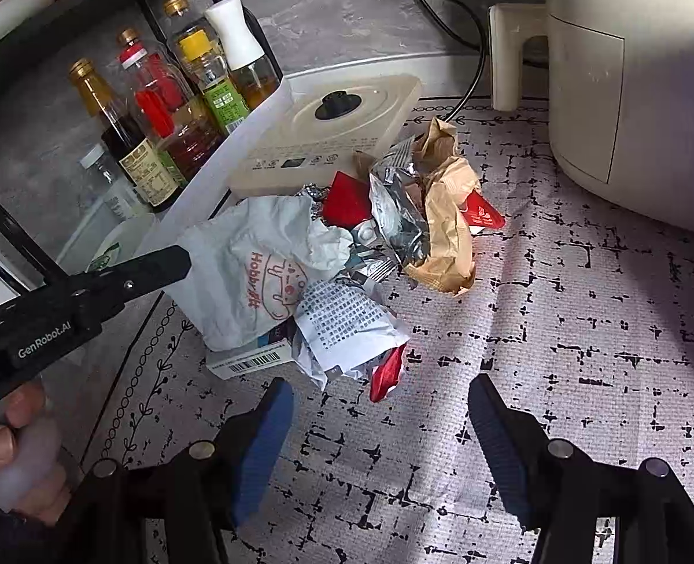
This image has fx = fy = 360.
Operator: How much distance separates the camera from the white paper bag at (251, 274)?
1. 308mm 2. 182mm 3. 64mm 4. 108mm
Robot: 2
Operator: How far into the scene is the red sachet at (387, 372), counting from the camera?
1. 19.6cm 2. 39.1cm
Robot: 1
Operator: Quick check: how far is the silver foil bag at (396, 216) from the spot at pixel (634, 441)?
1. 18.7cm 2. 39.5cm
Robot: 1
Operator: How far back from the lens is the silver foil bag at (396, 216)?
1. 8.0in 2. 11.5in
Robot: 1
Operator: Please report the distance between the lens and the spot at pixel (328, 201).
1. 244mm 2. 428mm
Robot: 1
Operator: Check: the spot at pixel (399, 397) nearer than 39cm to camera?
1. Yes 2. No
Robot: 1
